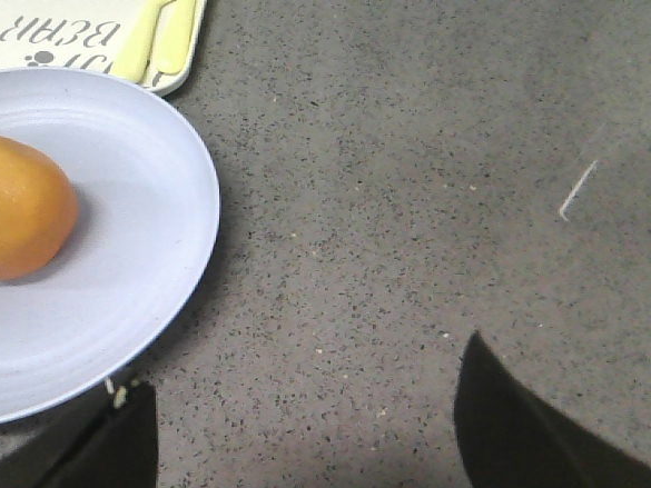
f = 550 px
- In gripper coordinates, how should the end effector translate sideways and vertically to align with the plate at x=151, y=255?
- It's 83 mm left and 39 mm down in the gripper's frame.
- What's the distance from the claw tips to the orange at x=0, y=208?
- Around 208 mm, I'd say.
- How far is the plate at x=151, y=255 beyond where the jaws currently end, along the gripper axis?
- Around 192 mm forward.
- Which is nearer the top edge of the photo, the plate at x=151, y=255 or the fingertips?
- The plate at x=151, y=255 is nearer the top of the photo than the fingertips.
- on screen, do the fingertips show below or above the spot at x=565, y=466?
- In the photo, the fingertips are above the spot at x=565, y=466.
